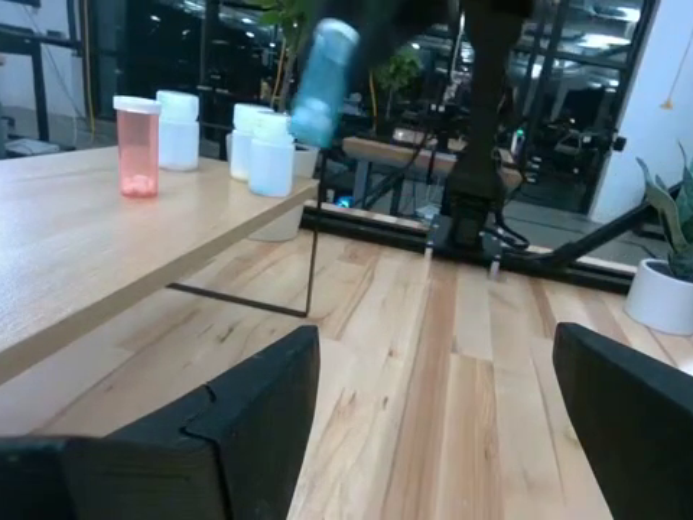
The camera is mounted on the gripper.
Operator: how far away is the spot at (390,306) from the camera in this shot
(1) 1.23 metres
(2) 0.26 metres
(3) 0.56 metres
Robot: 3
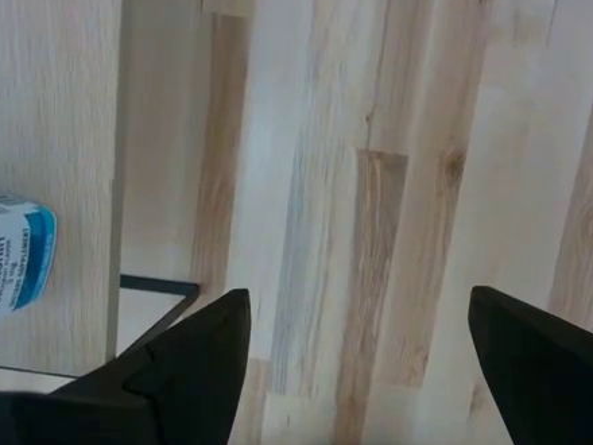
Operator: how far away is the spot at (220,403) from the camera in this shot
(1) 0.08 metres
(2) 0.04 metres
(3) 0.02 metres
(4) 0.01 metres
Robot: 1
